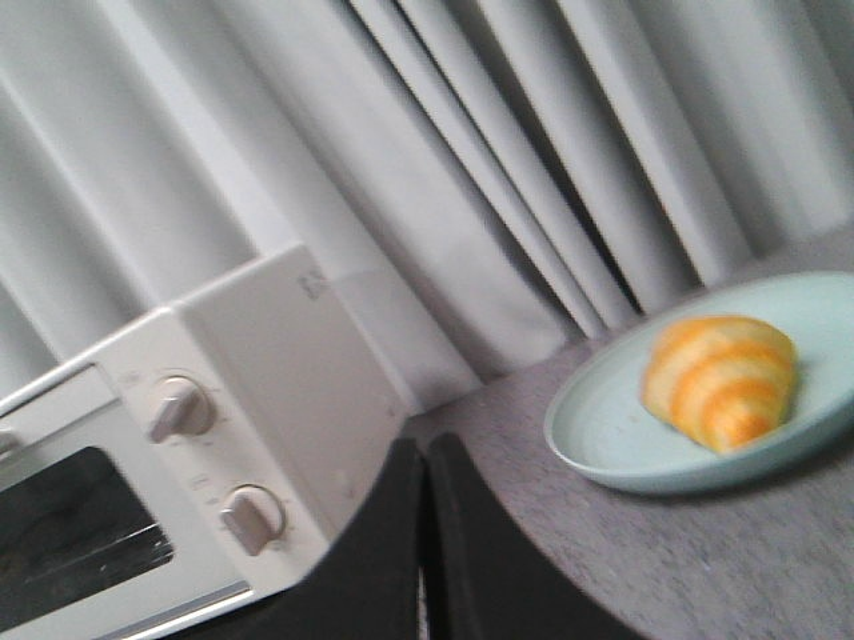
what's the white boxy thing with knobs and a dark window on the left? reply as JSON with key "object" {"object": "toaster oven"}
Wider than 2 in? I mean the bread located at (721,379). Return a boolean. true
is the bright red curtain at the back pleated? The curtain at the back does hang in folds, but it's white or light grey, not bright red.
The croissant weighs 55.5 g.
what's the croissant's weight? The croissant weighs 55.5 g.
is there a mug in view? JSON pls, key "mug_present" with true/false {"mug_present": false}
